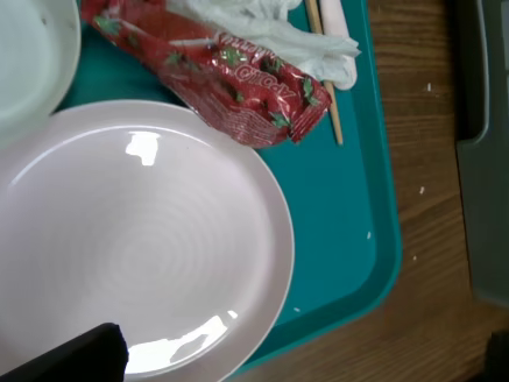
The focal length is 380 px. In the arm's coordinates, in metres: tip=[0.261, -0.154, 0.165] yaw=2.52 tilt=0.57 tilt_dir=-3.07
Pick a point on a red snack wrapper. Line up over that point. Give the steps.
Red snack wrapper: at (262, 103)
Spot straight below the gripper: (189, 237)
Offset right in the picture ~ 0.031 m
Offset up in the picture ~ 0.080 m
Picture right, in the arm's axes = (cos(yaw), sin(yaw)) = (cos(2.52), sin(2.52)) = (-0.813, 0.582)
Picture up, in the arm's axes = (-sin(yaw), cos(yaw)) = (-0.582, -0.813)
Move = offset right * picture right + offset up * picture up = 0.031 * (-0.813, 0.582) + 0.080 * (-0.582, -0.813) = (-0.072, -0.047) m
Target = tip + move = (0.261, -0.154) + (-0.072, -0.047) = (0.189, -0.201) m
Length of the move = sqrt((-0.072)**2 + (-0.047)**2) = 0.086 m
Lined up to begin with (within 0.02 m)? 0.086 >= 0.02, so no
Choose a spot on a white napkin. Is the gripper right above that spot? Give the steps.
White napkin: at (249, 18)
Spot straight below the gripper: (189, 237)
Offset right in the picture ~ 0.028 m
Offset up in the picture ~ 0.129 m
Picture right, in the arm's axes = (cos(yaw), sin(yaw)) = (cos(2.52), sin(2.52)) = (-0.813, 0.582)
Picture up, in the arm's axes = (-sin(yaw), cos(yaw)) = (-0.582, -0.813)
Move = offset right * picture right + offset up * picture up = 0.028 * (-0.813, 0.582) + 0.129 * (-0.582, -0.813) = (-0.098, -0.089) m
Target = tip + move = (0.261, -0.154) + (-0.098, -0.089) = (0.163, -0.243) m
Length of the move = sqrt((-0.098)**2 + (-0.089)**2) = 0.132 m
Lined up (within 0.02 m)? 0.132 >= 0.02, so no
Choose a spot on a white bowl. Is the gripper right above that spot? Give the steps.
White bowl: at (6, 41)
Spot straight below the gripper: (189, 237)
Offset right in the picture ~ -0.090 m
Offset up in the picture ~ 0.109 m
Picture right, in the arm's axes = (cos(yaw), sin(yaw)) = (cos(2.52), sin(2.52)) = (-0.813, 0.582)
Picture up, in the arm's axes = (-sin(yaw), cos(yaw)) = (-0.582, -0.813)
Move = offset right * picture right + offset up * picture up = -0.090 * (-0.813, 0.582) + 0.109 * (-0.582, -0.813) = (0.010, -0.141) m
Target = tip + move = (0.261, -0.154) + (0.010, -0.141) = (0.271, -0.295) m
Length of the move = sqrt(0.010**2 + (-0.141)**2) = 0.141 m
Lined up (within 0.02 m)? 0.141 >= 0.02, so no
